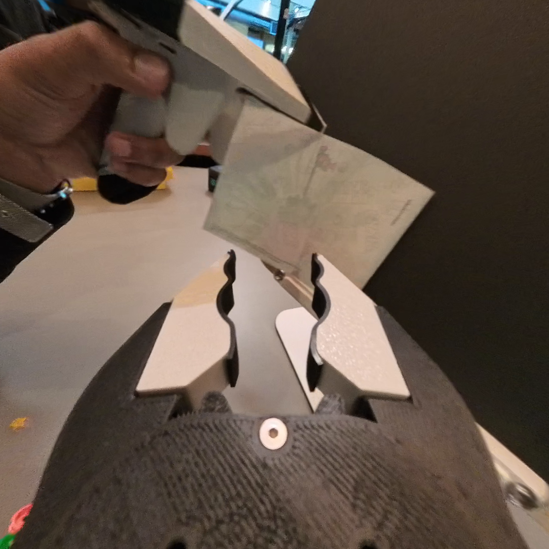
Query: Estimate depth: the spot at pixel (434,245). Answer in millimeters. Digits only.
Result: 154
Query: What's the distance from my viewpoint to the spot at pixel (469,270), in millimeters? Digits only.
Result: 143
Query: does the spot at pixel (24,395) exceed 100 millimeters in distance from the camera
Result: Yes.
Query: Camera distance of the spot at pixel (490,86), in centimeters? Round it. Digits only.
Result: 14
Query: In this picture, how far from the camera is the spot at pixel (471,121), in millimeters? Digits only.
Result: 143
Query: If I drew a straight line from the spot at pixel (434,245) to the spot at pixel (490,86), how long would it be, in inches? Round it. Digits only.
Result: 4
